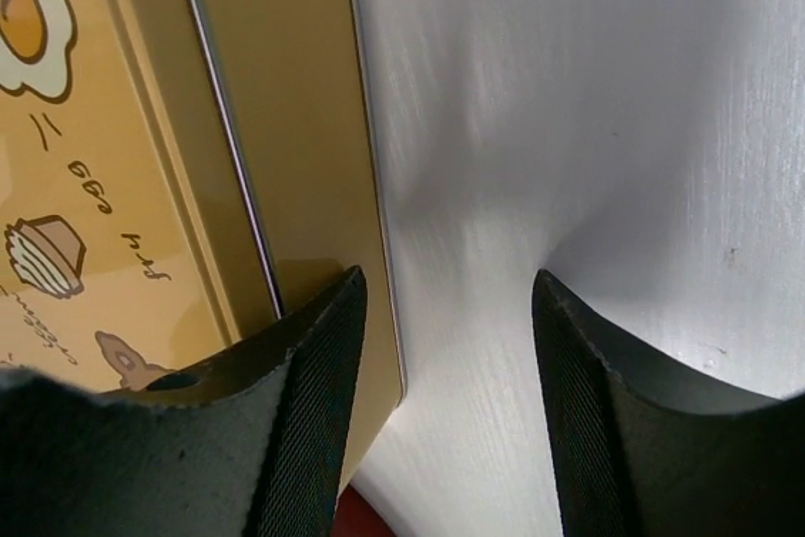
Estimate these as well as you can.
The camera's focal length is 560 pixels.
measured fingertip distance to the square gold tin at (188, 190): 2.8 in.
